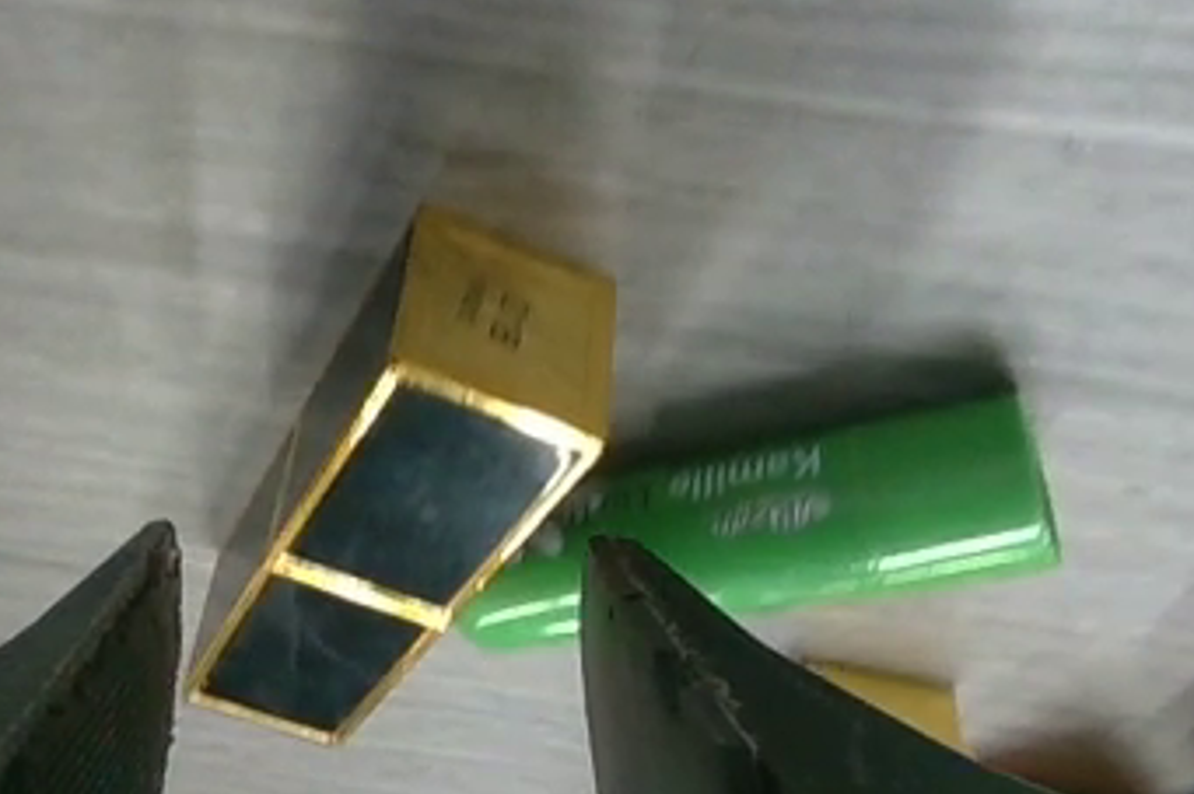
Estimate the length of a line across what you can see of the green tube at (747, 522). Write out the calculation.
Physical size ~ 1.7 cm
Opposite edges: (735, 452), (764, 610)
Size in pixels = sqrt((764 - 735)**2 + (610 - 452)**2) = 161 px
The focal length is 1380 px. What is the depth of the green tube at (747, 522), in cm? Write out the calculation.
Distance = focal length * physical size / size in pixels = 1380 * 1.7 / 161 = 14.6 cm
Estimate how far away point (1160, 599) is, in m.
0.172
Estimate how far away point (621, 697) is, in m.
0.123
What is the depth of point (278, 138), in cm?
13.5
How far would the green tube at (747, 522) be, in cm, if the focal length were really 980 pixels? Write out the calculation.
Distance = focal length * physical size / size in pixels = 980 * 1.7 / 161 = 10.3 cm
